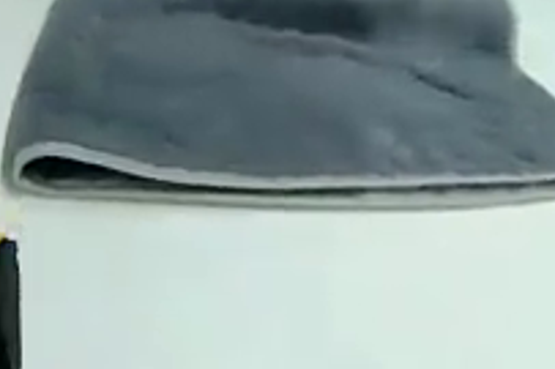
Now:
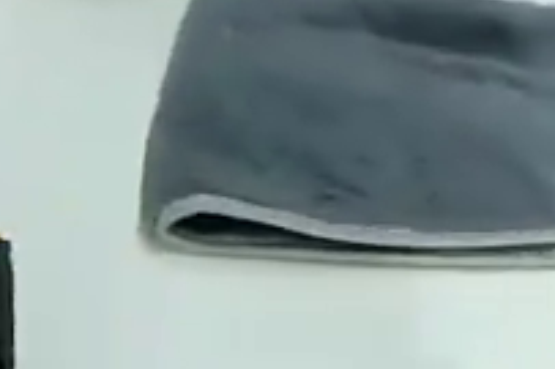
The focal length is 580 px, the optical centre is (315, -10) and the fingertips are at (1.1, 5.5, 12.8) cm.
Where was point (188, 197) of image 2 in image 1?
[36, 144]
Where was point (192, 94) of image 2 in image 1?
[53, 66]
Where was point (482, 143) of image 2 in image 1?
[313, 106]
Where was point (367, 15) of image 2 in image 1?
out of view
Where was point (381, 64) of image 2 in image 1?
[229, 42]
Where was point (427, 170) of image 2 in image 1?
[256, 128]
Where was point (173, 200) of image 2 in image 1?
[24, 148]
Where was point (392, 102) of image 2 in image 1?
[235, 74]
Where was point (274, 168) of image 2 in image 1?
[115, 122]
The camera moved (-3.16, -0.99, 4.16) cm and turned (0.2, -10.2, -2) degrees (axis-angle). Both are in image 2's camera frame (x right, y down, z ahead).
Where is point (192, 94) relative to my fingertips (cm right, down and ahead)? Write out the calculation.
Same point in image 1: (53, 66)
Lens distortion: too large to triangulate
Estimated depth: about 26.4 cm
Right of the camera: about -5.8 cm
Down from the camera: about 4.9 cm
From the fingertips = (right, down, depth) - fingertips = (-5.8, 4.9, 26.4) - (1.1, 5.5, 12.8) = (-6.9, -0.6, 13.6) cm
Would the fingertips close on that exact spot? no
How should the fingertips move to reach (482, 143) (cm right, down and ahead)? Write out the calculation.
Same point in image 1: (313, 106)
Lens distortion: too large to triangulate
Estimated depth: about 28.2 cm
Right of the camera: about 8.5 cm
Down from the camera: about 7.9 cm
From the fingertips = (right, down, depth) - fingertips = (8.5, 7.9, 28.2) - (1.1, 5.5, 12.8) = (7.4, 2.4, 15.4) cm
Would the fingertips close on that exact spot? no
